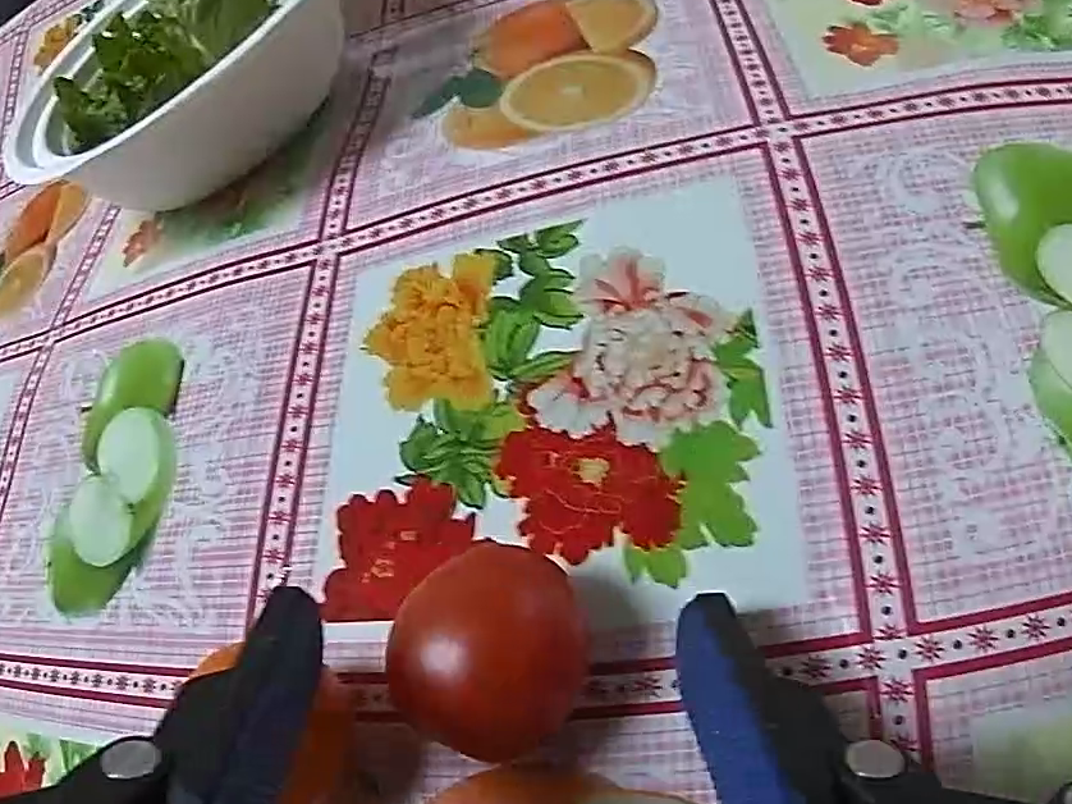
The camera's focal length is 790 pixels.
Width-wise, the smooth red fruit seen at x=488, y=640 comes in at 3.1cm.
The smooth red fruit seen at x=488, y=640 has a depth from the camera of 11.2cm.
